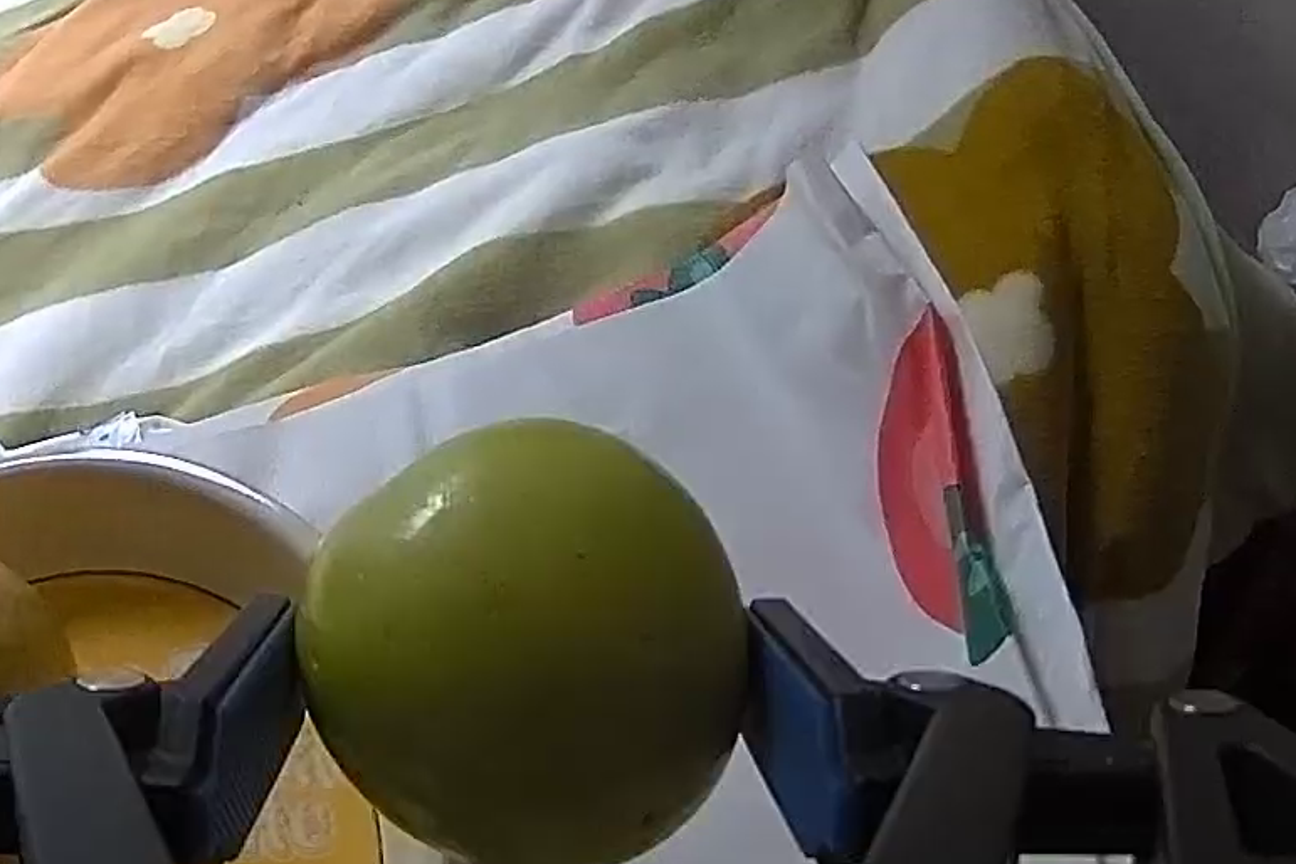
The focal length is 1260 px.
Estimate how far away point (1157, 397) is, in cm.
49.1
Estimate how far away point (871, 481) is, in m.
0.265
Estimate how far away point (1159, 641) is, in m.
0.491
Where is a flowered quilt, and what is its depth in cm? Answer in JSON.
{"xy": [387, 17], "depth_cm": 75.4}
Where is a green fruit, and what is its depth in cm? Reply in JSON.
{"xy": [516, 631], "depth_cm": 11.9}
